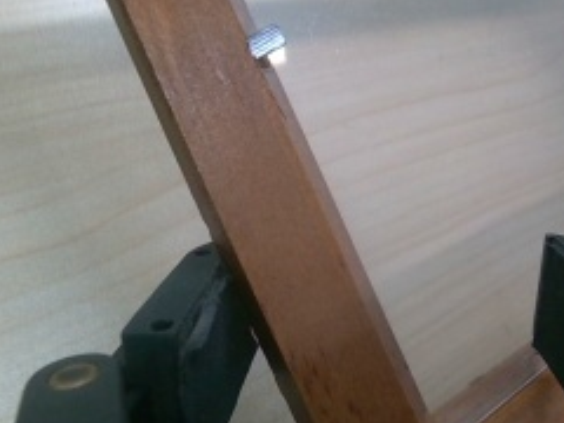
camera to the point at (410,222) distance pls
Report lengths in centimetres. Somewhere near 17.7 cm.
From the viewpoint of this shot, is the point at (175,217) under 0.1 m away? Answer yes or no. No.
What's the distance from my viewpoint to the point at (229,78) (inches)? Maybe 3.5 in.
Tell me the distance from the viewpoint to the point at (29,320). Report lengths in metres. Around 0.128 m.
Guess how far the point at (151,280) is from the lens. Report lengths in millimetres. Roughly 141 mm from the viewpoint.
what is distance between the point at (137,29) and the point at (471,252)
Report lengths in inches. Estimated: 5.4 in.
